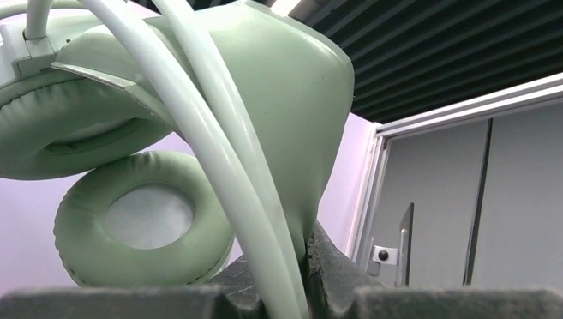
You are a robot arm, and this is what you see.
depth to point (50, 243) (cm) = 60.8
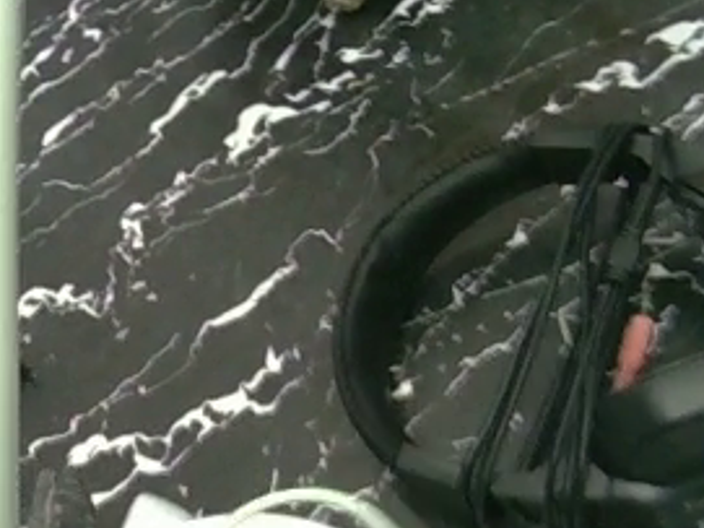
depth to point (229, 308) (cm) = 53.2
